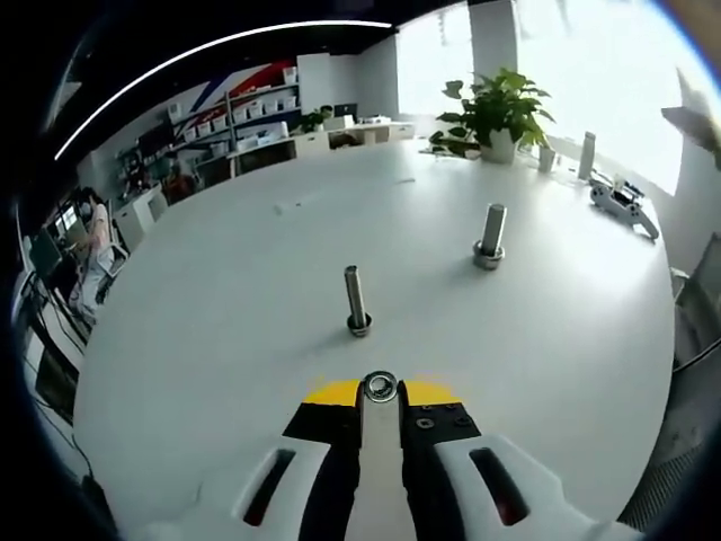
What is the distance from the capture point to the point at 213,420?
122 millimetres

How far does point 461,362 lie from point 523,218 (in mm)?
313

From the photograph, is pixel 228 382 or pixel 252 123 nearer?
pixel 228 382

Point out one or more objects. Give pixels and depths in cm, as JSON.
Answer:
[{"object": "thicker stud", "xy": [490, 234], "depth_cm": 22.9}, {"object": "slim grey threaded stud", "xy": [357, 301], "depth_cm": 16.7}, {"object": "small silver steel washer", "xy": [381, 388], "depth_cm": 11.8}, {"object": "round white table", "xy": [225, 293], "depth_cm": 23.7}]

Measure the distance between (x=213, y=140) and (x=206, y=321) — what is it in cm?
486.7

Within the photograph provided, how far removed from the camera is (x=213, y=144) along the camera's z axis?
319.1 cm

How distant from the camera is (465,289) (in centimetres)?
22.3

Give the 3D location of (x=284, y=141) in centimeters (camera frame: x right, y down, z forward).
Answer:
(-108.3, -156.1, 232.7)

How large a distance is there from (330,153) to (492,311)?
0.94 m

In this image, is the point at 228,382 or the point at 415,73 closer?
the point at 228,382

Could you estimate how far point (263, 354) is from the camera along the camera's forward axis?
175 millimetres

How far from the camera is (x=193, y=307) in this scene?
22.0 cm

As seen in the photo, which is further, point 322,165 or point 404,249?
point 322,165

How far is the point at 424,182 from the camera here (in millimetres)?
498

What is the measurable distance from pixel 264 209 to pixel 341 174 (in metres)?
0.25

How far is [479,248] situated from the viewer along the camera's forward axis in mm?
249

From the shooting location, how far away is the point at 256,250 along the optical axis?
0.31 metres

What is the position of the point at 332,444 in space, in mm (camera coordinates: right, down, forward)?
(-14, 55, 61)
